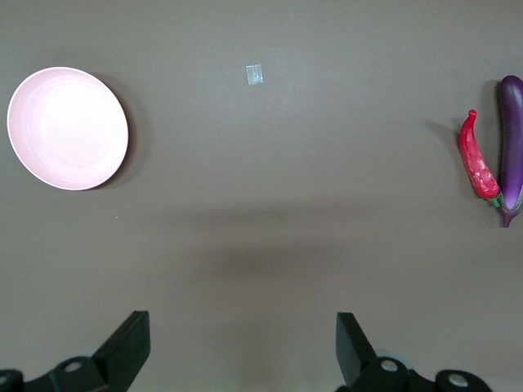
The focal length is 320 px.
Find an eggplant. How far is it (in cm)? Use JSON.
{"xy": [511, 87], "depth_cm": 47.8}
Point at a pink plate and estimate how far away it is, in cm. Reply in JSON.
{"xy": [68, 131], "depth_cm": 53.4}
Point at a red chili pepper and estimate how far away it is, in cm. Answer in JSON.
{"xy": [482, 179], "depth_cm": 52.4}
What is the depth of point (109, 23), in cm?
50.1
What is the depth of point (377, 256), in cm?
57.5
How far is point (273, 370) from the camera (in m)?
0.63
